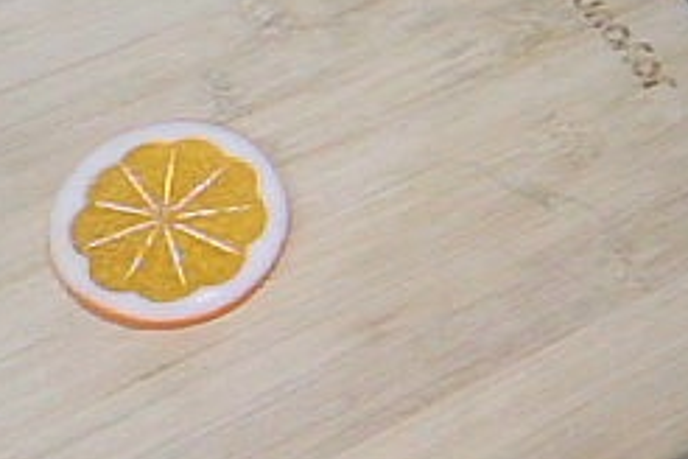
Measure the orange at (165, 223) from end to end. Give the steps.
Physical size ≈ 5.6 cm
Endpoints: (51, 223), (286, 223)
Size in the image = 286 - 51 = 235 px
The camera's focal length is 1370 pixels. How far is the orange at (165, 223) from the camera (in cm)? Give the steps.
Distance = focal length × physical size / size in the image = 1370 × 5.6 / 235 = 32.6 cm
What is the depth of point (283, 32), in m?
0.38
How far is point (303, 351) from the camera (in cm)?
31.3
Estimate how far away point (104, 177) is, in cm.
33.8
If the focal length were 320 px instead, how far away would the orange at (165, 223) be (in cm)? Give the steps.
Distance = focal length × physical size / size in the image = 320 × 5.6 / 235 = 7.6 cm
